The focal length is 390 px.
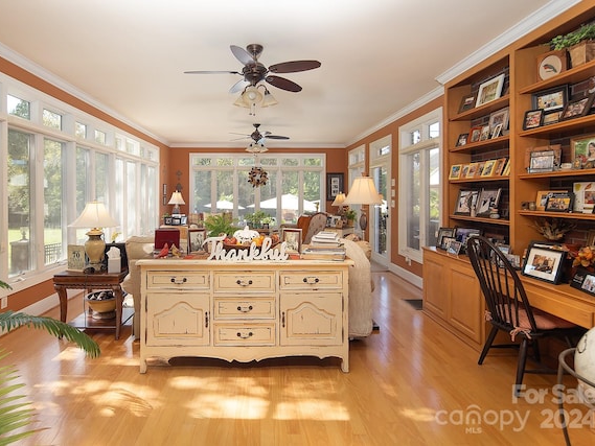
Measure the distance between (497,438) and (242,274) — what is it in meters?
1.88

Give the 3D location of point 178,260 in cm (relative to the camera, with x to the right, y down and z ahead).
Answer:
(-91, 29, 295)

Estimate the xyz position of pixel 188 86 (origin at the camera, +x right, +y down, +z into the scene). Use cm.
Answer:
(-143, -180, 508)

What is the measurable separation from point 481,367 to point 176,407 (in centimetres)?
236

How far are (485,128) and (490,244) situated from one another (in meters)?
1.78

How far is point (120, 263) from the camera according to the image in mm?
3785

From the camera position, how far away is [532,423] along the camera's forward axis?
7.90 ft

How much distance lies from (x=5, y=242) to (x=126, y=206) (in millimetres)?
3608

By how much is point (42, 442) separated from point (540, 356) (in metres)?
3.63

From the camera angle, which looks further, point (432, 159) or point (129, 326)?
point (432, 159)

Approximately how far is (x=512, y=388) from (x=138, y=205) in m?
7.51

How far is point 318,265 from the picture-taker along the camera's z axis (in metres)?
2.94

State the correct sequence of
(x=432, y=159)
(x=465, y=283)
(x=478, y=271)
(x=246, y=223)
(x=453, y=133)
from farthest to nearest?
(x=246, y=223) > (x=432, y=159) > (x=453, y=133) > (x=465, y=283) > (x=478, y=271)

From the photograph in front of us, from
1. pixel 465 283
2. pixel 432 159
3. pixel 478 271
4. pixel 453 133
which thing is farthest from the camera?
pixel 432 159

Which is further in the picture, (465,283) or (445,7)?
(465,283)

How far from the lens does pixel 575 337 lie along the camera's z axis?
110 inches

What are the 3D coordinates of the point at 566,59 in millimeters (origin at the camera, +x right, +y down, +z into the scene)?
(2053, -1255, 3048)

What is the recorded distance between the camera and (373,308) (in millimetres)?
4864

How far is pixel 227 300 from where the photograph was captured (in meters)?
2.91

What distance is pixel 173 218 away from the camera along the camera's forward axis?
947 cm

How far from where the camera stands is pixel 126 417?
2.36 m

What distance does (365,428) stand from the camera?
2285 mm
